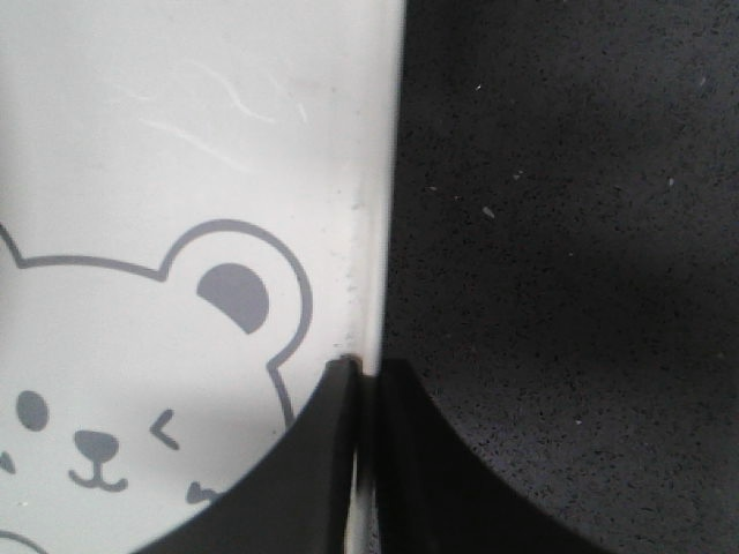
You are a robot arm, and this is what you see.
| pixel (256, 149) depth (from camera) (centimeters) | 9.2 |
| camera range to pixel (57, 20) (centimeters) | 9.9 |
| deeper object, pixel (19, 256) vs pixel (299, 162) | pixel (19, 256) |
